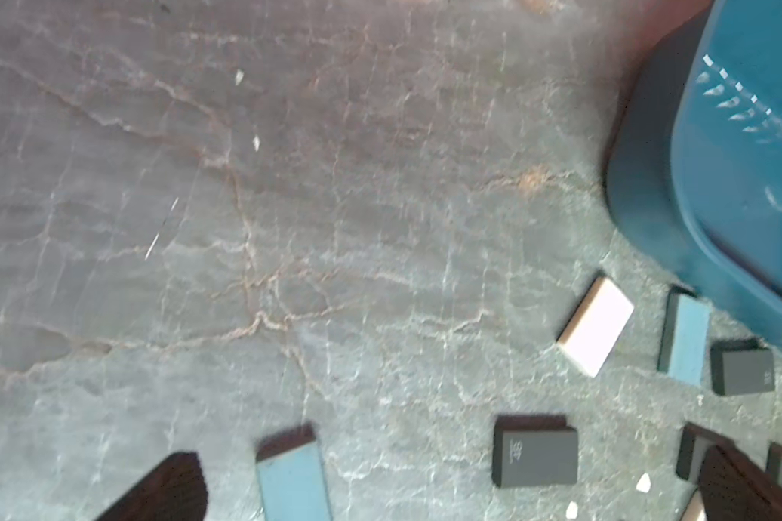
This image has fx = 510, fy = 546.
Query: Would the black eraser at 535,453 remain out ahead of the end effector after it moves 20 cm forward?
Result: No
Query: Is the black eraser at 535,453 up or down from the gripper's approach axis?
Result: Move down.
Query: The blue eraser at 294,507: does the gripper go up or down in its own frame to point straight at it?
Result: It's down in the gripper's frame.
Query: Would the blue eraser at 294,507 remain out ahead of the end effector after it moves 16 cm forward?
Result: No
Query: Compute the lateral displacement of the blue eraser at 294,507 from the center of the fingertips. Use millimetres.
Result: Approximately 64 mm left.
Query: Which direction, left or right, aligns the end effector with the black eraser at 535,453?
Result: It's right for the black eraser at 535,453.
